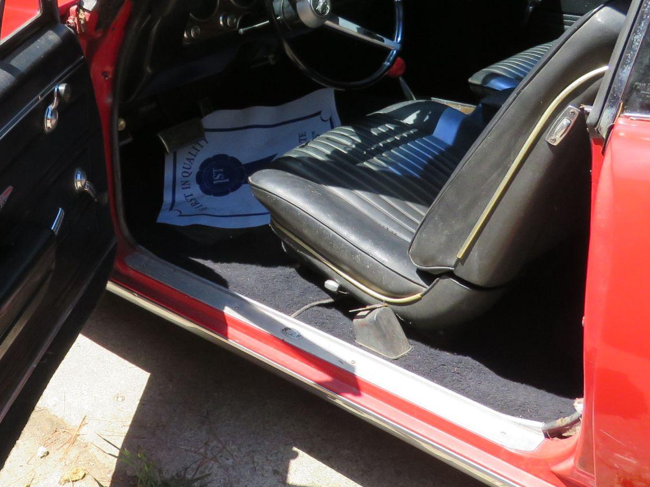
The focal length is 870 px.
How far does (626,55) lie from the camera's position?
1390 millimetres

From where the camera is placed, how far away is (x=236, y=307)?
213 cm

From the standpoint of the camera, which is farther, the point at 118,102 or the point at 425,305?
the point at 118,102

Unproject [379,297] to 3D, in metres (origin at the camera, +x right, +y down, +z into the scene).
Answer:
(0.12, 0.12, 2.04)

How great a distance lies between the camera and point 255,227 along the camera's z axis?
2660 millimetres

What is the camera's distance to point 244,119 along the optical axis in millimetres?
2999

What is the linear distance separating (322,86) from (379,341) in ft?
4.18

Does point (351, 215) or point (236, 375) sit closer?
point (351, 215)

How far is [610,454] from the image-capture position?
146 cm

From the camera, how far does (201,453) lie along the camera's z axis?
2.27 meters

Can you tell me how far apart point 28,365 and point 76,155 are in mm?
518

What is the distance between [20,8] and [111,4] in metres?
0.34

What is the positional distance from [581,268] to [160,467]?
3.78 ft

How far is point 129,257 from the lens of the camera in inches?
91.4

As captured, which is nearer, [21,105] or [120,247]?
[21,105]

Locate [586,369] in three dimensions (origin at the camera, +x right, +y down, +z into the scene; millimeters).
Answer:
(395, 192, 1422)

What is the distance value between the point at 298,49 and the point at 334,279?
48.6 inches

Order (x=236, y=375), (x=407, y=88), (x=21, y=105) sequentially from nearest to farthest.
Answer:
1. (x=21, y=105)
2. (x=236, y=375)
3. (x=407, y=88)

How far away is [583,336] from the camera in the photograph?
6.16 feet

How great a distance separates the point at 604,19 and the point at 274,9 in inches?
49.3

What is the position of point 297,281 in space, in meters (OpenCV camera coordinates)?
(-0.08, 0.10, 2.40)

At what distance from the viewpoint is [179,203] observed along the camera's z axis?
2718 mm

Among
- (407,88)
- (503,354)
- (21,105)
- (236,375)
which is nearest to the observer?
(21,105)
